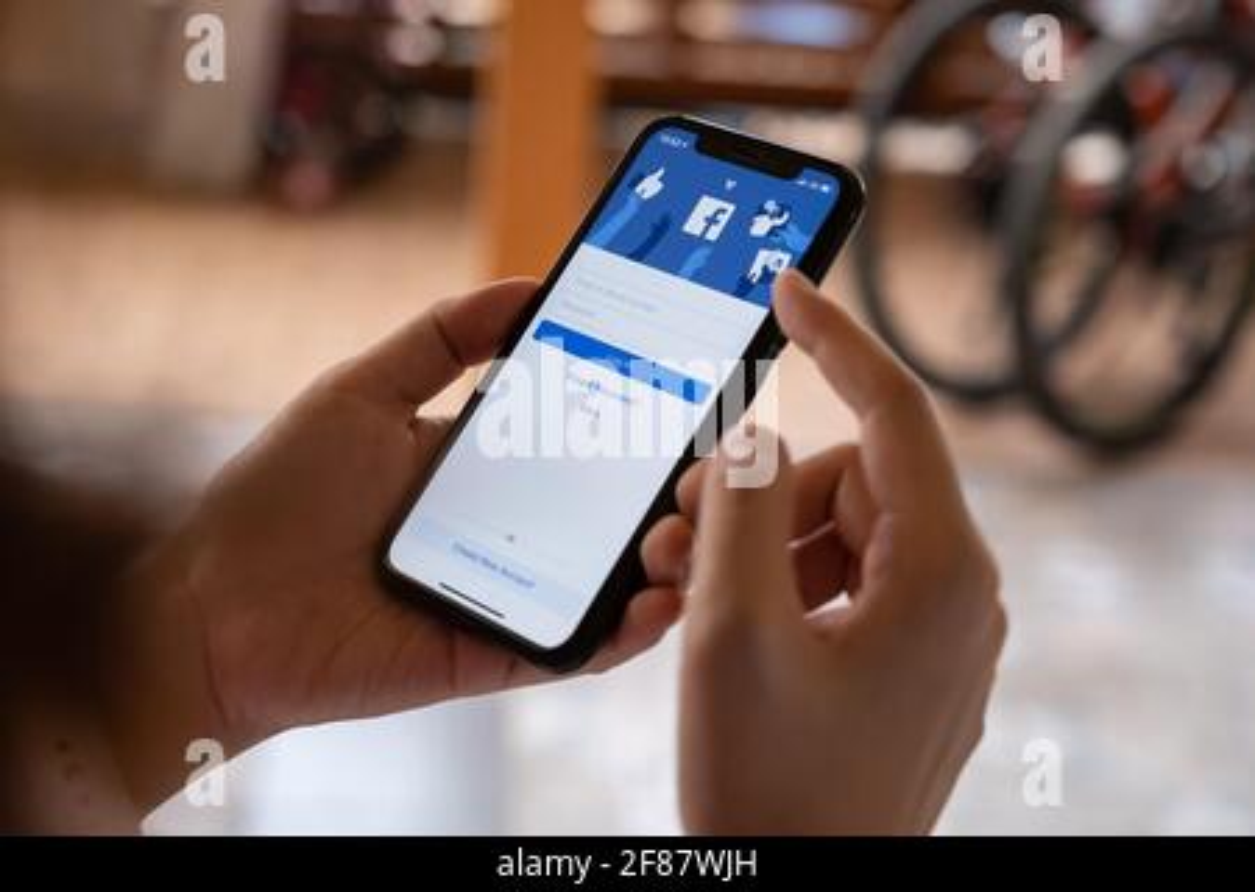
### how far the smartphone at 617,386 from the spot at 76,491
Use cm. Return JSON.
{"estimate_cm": 17.9}

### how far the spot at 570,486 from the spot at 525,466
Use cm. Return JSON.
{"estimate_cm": 1.4}

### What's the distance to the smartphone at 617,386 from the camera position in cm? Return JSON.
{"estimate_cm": 59.2}

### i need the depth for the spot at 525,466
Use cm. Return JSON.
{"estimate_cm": 60.9}

